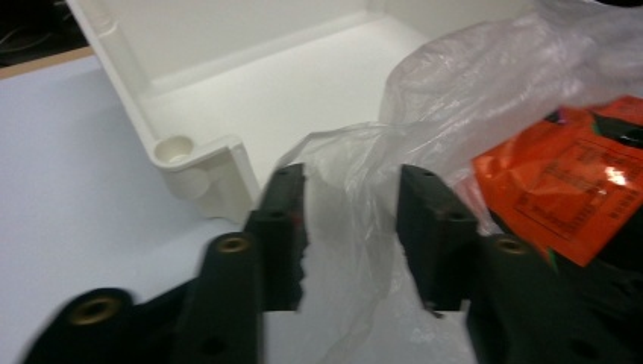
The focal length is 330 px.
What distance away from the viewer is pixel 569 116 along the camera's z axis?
0.183m

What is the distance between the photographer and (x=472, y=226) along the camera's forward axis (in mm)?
76

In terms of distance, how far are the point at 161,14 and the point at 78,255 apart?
0.190 metres

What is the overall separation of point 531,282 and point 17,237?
266mm

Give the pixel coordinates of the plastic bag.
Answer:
(455, 106)

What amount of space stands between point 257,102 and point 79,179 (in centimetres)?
14.2

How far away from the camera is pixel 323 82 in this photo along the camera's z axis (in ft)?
0.980

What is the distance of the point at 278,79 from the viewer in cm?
30.1

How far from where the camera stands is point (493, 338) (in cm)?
6.2

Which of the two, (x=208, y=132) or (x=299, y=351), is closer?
(x=299, y=351)

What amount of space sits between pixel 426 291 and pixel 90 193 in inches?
9.07

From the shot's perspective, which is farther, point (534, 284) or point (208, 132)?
point (208, 132)

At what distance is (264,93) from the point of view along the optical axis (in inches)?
11.35

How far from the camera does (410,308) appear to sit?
17.6 cm

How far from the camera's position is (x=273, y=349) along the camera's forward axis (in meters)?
0.166

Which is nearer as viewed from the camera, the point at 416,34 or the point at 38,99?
the point at 38,99

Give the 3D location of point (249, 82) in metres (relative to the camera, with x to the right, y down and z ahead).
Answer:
(-0.065, -0.090, 0.297)

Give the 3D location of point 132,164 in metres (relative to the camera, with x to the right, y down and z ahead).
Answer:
(-0.136, -0.013, 0.236)
